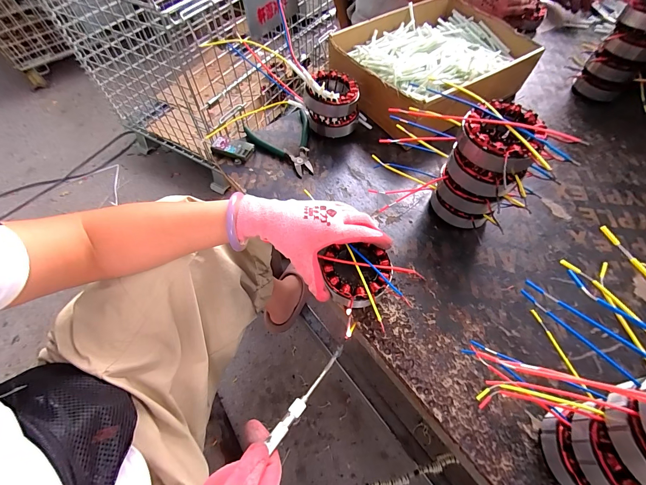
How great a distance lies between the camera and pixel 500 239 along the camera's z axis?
433 mm

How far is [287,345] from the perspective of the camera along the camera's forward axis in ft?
2.94

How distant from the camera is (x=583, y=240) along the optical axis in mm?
434

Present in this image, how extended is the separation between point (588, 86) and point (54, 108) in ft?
6.94

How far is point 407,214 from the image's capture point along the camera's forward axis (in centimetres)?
45.4

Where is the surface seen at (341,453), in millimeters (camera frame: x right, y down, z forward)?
(47, 524, 755)

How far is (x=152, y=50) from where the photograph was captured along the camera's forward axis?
0.96 m

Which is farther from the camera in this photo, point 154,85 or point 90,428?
point 154,85

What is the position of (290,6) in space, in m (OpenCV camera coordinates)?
(-0.112, -0.806, 1.040)

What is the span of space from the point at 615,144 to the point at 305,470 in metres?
0.94

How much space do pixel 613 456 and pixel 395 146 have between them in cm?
44.9

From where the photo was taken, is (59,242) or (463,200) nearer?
(59,242)

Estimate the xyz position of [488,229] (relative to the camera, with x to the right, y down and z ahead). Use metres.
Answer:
(0.239, -0.018, 0.439)

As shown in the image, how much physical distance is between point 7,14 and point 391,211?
2.05 m

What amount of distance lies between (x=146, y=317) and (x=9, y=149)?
1668mm

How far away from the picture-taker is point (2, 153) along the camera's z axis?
1.38m

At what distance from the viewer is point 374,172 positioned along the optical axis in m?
0.49

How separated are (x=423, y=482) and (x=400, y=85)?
0.86m

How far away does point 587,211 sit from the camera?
463mm

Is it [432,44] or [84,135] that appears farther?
[84,135]

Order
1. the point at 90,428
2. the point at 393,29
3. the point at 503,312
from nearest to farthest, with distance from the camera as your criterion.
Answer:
the point at 90,428
the point at 503,312
the point at 393,29

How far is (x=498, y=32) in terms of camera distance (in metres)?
0.59

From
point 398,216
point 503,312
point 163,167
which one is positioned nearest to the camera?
point 503,312
